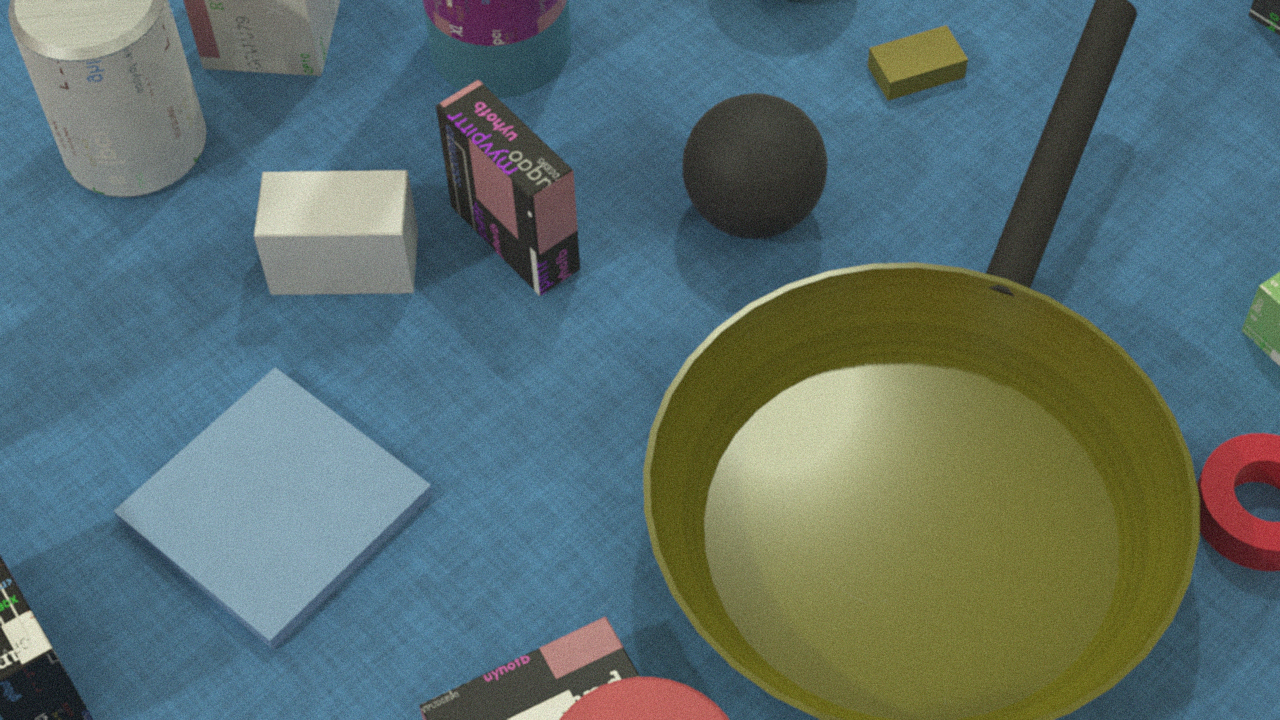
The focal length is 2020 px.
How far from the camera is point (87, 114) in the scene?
97.5 cm

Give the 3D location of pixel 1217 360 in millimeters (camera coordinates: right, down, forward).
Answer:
(275, 0, 965)

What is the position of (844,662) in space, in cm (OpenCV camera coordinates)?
(8.8, 13.1, 87.6)

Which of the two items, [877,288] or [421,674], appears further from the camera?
[877,288]

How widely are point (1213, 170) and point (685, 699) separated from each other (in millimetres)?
475

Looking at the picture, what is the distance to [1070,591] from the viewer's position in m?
0.893

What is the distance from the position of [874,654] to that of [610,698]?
20.2cm

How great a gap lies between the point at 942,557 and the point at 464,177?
0.294 metres

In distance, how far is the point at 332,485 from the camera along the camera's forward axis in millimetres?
925

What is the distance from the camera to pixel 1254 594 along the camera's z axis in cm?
89.5

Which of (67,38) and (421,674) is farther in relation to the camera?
(67,38)

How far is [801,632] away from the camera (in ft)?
2.901

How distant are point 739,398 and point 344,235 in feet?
0.662

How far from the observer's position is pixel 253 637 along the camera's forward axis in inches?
35.13

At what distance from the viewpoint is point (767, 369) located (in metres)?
0.946

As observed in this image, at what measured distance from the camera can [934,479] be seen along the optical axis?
3.039 ft

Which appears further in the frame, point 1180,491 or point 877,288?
point 877,288
